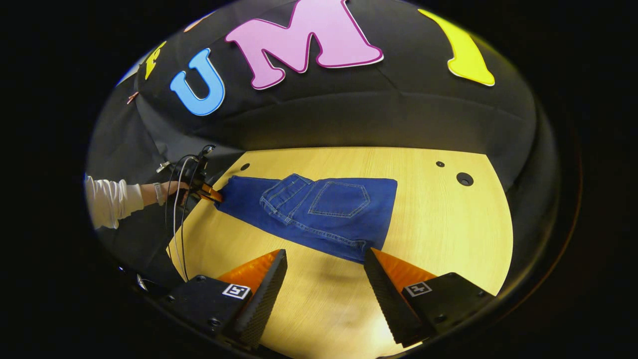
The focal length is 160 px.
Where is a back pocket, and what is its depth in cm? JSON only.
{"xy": [339, 199], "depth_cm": 36.7}
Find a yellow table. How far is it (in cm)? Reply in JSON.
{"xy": [448, 224], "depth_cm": 24.0}
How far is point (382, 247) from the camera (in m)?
0.266
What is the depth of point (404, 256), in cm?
23.6
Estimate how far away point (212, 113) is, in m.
0.536
